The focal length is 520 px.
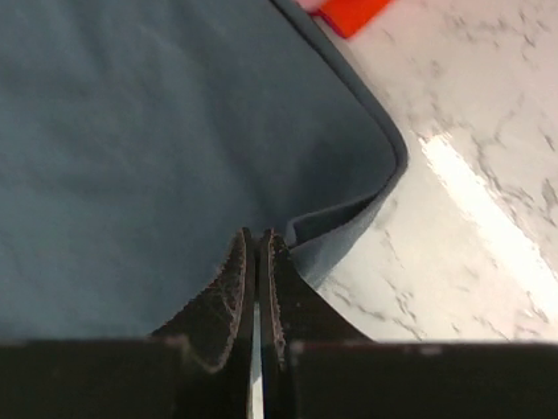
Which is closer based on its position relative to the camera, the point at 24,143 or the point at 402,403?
the point at 402,403

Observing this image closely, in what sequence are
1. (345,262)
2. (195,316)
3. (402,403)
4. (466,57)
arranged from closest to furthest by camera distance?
(402,403) < (195,316) < (466,57) < (345,262)

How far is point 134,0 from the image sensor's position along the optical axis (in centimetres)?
23.2

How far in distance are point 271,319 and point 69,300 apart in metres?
0.21

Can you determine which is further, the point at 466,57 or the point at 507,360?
the point at 466,57

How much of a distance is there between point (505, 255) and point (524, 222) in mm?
16

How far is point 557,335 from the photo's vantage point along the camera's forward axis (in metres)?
0.22

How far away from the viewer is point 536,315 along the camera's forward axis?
0.734 ft

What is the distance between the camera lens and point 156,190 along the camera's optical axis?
24.6cm

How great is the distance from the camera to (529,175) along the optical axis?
0.21 metres

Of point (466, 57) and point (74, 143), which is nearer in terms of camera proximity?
point (466, 57)

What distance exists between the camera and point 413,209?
225 mm

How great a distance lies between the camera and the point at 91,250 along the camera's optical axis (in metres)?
0.26

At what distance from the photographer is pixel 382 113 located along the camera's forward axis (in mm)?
219

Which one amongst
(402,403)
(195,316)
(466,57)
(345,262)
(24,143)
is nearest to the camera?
(402,403)

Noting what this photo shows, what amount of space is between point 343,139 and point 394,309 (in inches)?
3.13

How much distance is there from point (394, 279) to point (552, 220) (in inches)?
2.72

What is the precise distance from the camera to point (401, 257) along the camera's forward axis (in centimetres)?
23.0

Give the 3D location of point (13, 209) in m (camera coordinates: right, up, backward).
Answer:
(-0.137, 0.000, -0.263)

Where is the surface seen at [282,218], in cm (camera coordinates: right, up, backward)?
(0.1, -0.4, -23.5)

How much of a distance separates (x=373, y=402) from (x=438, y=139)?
0.655ft

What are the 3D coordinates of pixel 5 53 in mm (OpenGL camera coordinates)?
(-136, 78, -248)

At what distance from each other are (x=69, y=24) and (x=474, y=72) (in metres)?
0.19
